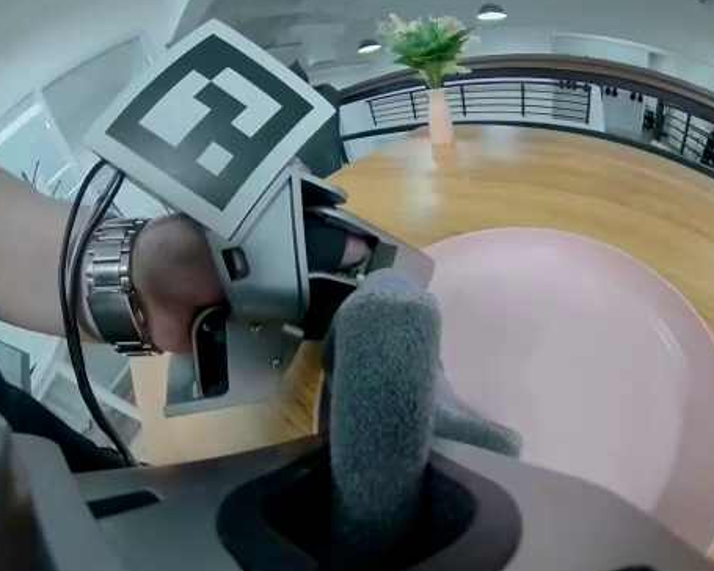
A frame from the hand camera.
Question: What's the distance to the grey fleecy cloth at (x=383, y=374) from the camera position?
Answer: 64 mm.

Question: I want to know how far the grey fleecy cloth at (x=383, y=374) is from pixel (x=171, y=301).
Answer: 89 mm.

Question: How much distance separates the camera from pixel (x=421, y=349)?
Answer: 66 mm.

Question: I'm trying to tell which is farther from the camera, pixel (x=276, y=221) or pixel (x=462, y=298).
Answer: Pixel (x=462, y=298).

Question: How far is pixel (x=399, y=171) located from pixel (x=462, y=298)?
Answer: 351 mm.

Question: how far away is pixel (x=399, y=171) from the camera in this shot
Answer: 433 mm.

